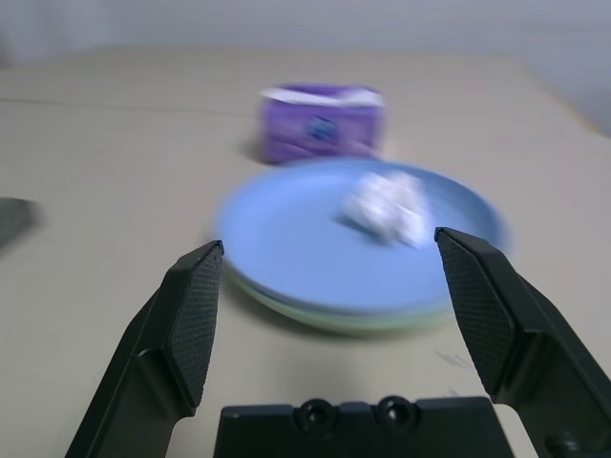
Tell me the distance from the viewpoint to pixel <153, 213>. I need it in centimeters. 31.9
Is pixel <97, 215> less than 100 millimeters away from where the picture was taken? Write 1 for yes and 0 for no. 0
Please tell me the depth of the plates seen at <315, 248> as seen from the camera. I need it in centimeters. 27.9
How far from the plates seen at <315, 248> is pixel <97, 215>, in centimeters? 18.5
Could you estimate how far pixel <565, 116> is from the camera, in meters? 0.518
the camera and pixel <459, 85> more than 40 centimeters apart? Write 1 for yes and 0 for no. 1
